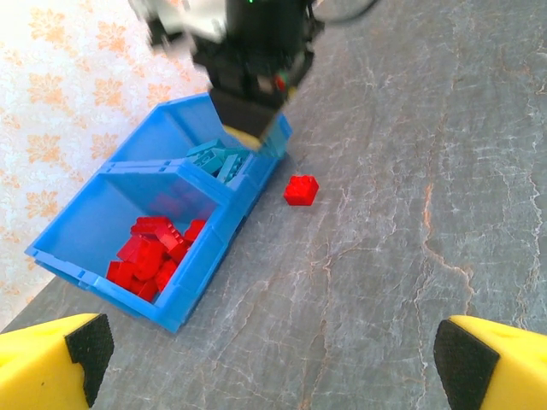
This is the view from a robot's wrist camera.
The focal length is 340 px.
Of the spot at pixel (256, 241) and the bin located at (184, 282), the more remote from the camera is the spot at pixel (256, 241).
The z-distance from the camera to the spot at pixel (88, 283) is 32cm.
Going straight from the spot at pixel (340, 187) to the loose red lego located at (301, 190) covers 5cm.
